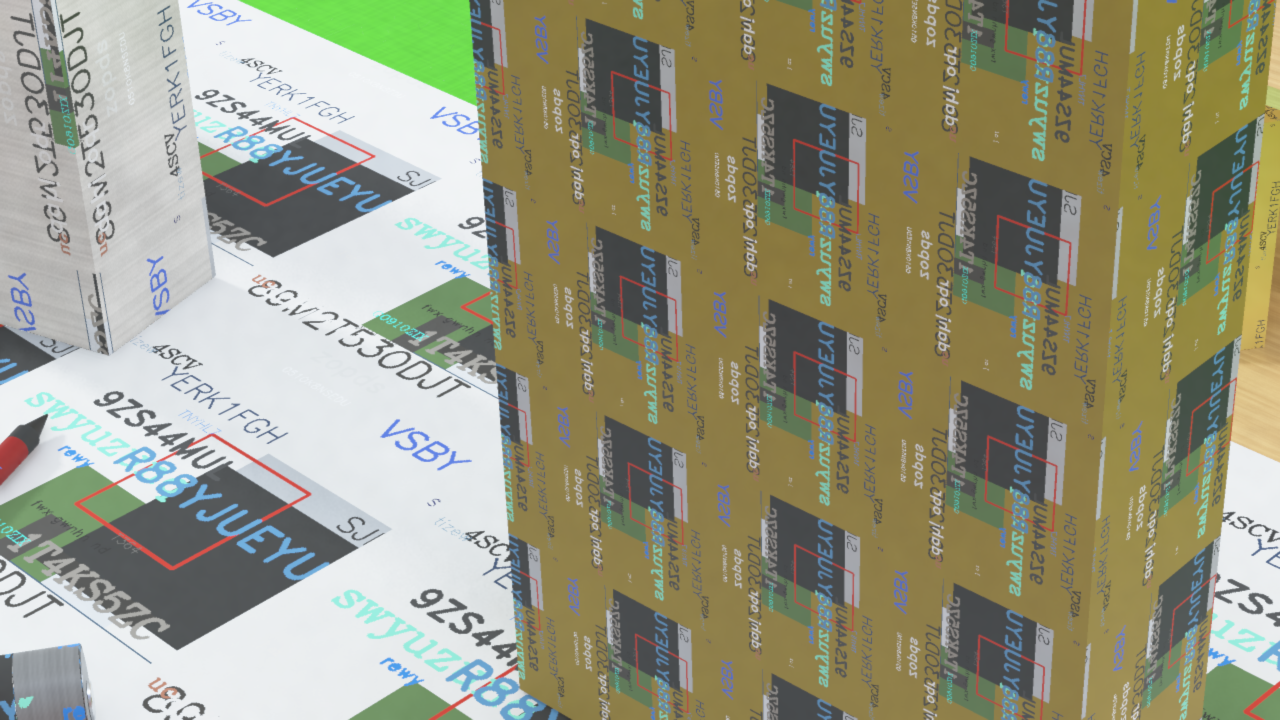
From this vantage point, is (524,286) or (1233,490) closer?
(524,286)

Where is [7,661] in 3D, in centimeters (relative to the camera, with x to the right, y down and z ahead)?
(-17.8, 8.5, 73.4)

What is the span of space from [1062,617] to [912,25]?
0.142m

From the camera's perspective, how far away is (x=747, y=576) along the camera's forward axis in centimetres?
67.0

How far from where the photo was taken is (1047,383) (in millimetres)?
569

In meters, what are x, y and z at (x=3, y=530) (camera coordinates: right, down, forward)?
(-0.206, 0.055, 0.845)

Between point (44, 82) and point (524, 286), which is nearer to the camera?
point (524, 286)

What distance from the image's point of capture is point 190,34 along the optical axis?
1.166 metres

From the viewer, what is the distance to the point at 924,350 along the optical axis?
23.28 inches

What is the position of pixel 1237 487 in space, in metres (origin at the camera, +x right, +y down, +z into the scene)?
(0.193, 0.041, 0.843)

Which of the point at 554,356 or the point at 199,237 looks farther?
the point at 199,237

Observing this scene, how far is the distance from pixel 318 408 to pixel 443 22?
1.826 meters

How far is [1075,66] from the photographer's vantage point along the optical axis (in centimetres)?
52.7

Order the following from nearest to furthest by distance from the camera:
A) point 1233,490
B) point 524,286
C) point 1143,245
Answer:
point 1143,245, point 524,286, point 1233,490

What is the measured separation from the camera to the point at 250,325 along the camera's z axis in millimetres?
950

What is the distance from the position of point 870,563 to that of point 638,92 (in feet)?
0.416

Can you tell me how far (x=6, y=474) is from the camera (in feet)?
2.838

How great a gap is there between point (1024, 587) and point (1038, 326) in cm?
7.0

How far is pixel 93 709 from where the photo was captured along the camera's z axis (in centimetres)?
74.0

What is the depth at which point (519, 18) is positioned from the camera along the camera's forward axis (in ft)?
2.101

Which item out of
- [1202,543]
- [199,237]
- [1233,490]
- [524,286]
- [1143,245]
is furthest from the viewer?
[199,237]

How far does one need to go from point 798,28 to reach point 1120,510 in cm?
12.9

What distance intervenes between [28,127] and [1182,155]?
47.6 centimetres
